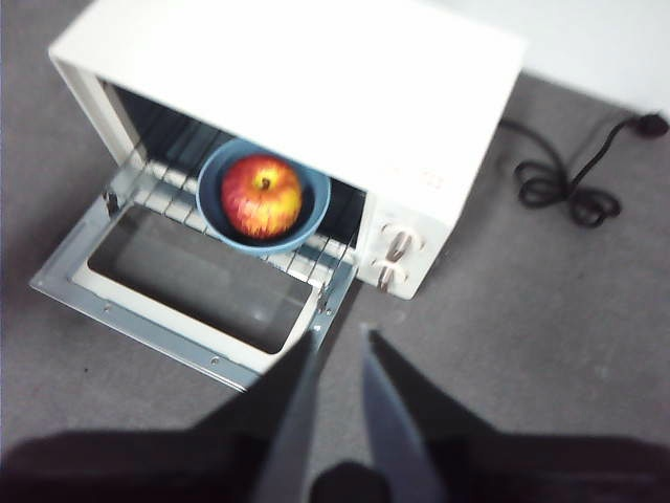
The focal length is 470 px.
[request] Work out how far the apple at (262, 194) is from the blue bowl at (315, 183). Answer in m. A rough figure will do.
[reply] 0.06 m
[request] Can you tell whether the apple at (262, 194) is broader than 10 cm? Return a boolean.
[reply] false
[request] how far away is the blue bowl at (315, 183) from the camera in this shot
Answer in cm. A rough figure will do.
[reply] 45 cm
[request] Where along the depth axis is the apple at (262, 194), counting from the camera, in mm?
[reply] 411 mm
